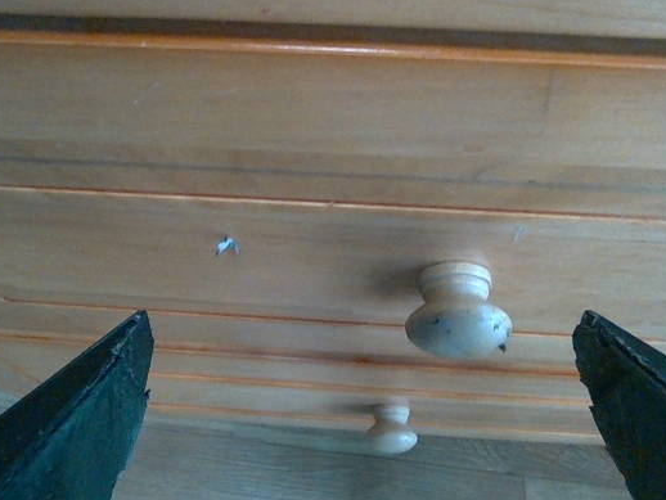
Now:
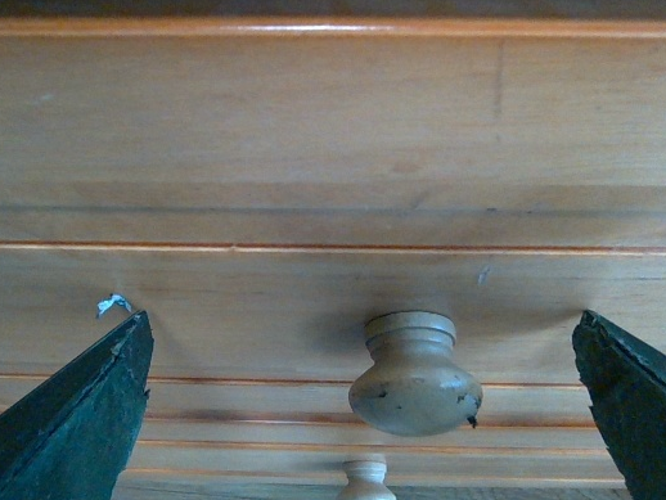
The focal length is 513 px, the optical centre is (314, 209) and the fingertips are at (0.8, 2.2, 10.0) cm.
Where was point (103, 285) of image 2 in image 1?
[220, 230]
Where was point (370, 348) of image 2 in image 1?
[423, 290]
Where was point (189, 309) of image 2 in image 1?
[283, 252]
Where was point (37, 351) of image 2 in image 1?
[146, 285]
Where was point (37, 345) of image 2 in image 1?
[149, 280]
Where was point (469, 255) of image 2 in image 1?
[510, 216]
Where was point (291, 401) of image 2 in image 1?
[340, 341]
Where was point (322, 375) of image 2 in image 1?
[372, 318]
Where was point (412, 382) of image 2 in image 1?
[459, 312]
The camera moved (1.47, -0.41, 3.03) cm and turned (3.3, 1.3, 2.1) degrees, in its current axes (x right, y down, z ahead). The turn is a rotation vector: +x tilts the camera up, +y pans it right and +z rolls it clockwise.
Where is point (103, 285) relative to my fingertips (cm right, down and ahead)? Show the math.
Match in image 1: (220, 230)
Lens distortion: small
Without the rotation = (220, 230) rotated by (-3.3, -1.3, -2.1) degrees = (209, 264)
Parallax in x = 209 − 103 = 106 px
Pixels from centre = 209 − 314 = -105 px
Depth = (focal length × move right − pixels from centre × move ahead) ÷ parallax = (513 × 1.47 − (-105) × 3.03) ÷ 106 = (754.11 − (-318.15)) ÷ 106 = 1072.26 ÷ 106 = 10.1 cm
Right of the camera = (x − centre x) × depth ÷ focal length = (103 − 314) × 10.1 ÷ 513 = -4.2 cm
Down from the camera = (y − centre y) × depth ÷ focal length = (285 − 209) × 10.1 ÷ 513 = 1.5 cm
From the fingertips = (right, down, depth) − fingertips = (-4.2, 1.5, 10.1) − (0.8, 2.2, 10.0) = (-5.0, -0.7, 0.1) cm
Would the fingertips close on that exact spot? maybe
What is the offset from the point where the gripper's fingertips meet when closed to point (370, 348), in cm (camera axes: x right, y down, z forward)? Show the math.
Match in image 1: (423, 290)
Lens distortion: small
Without the rotation = (423, 290) rotated by (-3.3, -1.3, -2.1) degrees = (415, 316)
Parallax in x = 415 − 370 = 45 px
Pixels from centre = 415 − 314 = 101 px
Depth = (focal length × move right − pixels from centre × move ahead) ÷ parallax = (513 × 1.47 − 101 × 3.03) ÷ 45 = (754.11 − 306.03) ÷ 45 = 448.08 ÷ 45 = 10.0 cm
Right of the camera = (x − centre x) × depth ÷ focal length = (370 − 314) × 10.0 ÷ 513 = 1.1 cm
Down from the camera = (y − centre y) × depth ÷ focal length = (348 − 209) × 10.0 ÷ 513 = 2.7 cm
From the fingertips = (right, down, depth) − fingertips = (1.1, 2.7, 10.0) − (0.8, 2.2, 10.0) = (0.3, 0.5, 0.0) cm
Would the fingertips close on that exact spot? yes
